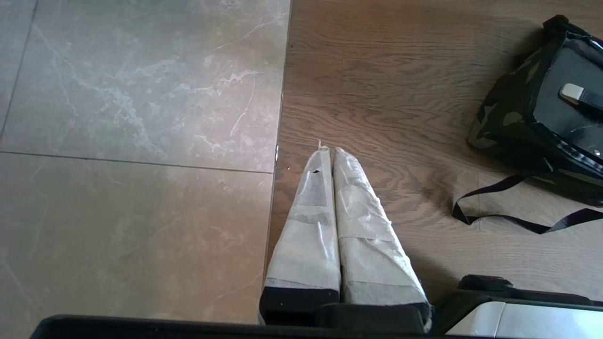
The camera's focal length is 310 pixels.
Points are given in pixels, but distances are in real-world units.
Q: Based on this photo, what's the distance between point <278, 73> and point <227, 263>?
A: Roughly 0.433 m.
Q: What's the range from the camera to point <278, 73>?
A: Roughly 0.694 m.
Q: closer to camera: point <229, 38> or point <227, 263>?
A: Point <227, 263>.
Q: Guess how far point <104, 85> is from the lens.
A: Roughly 0.686 m.
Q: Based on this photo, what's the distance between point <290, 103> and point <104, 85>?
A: Roughly 0.432 m.
